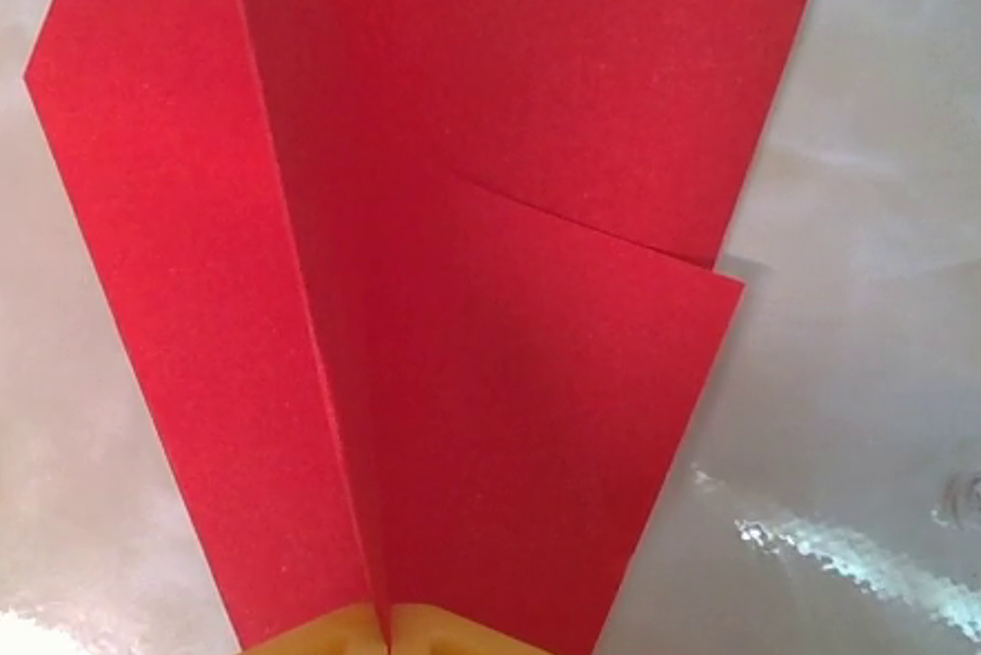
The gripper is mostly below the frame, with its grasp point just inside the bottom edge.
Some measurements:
Viewed through the wrist-mounted camera, the red paper at [405, 67] is displaced vertically from the gripper's boresight by 5.3 centimeters up.
The remaining forward travel before the fingers are even with the red paper at [405, 67] is 4.3 centimeters.
